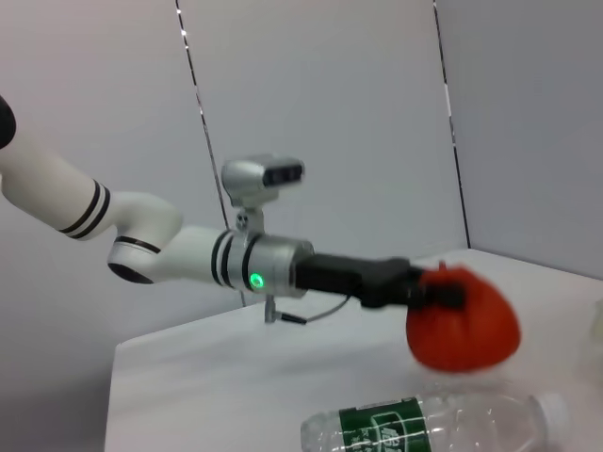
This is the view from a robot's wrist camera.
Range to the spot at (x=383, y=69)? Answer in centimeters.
Somewhere near 92.8 cm.
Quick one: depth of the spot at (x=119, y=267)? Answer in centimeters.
59.4 cm or so.
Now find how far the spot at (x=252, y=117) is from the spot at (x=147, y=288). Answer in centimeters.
It's about 30.6 cm.
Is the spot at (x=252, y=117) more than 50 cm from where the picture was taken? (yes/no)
yes
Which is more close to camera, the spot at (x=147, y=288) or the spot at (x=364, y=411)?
The spot at (x=364, y=411) is the nearer one.
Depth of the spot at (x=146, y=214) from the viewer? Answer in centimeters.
Looks like 59.7 cm.
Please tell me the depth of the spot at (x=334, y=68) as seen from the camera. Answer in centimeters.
The camera is 90.7 cm from the spot at (x=334, y=68).
